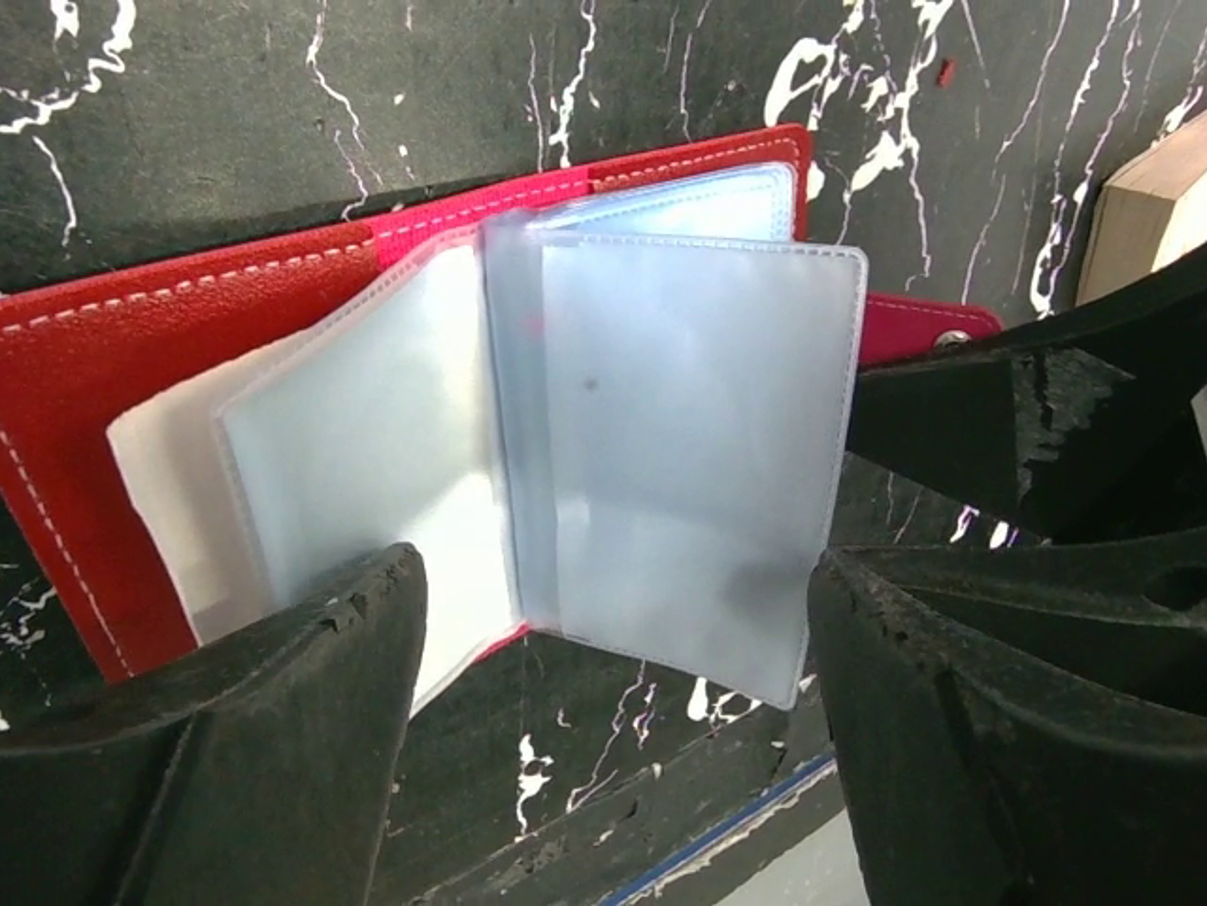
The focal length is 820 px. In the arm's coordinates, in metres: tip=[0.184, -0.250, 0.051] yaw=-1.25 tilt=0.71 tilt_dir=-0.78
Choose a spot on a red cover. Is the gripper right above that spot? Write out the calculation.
Red cover: pixel (49, 357)
Spot straight below the gripper: (558, 511)
Error right in the image ≈ -0.071 m
Error up in the image ≈ 0.048 m
Image right, in the arm's axes = (cos(yaw), sin(yaw)) = (cos(-1.25), sin(-1.25)) = (0.315, -0.949)
Image up, in the arm's axes = (-sin(yaw), cos(yaw)) = (0.949, 0.315)
Move = error right · image right + error up · image up = -0.071 · (0.315, -0.949) + 0.048 · (0.949, 0.315) = (0.023, 0.082) m
Goal = tip + move = (0.184, -0.250) + (0.023, 0.082) = (0.207, -0.168) m
Length of the move = √(0.023² + 0.082²) = 0.085 m
Lined up (within 0.02 m)? 0.085 ≥ 0.02, so no
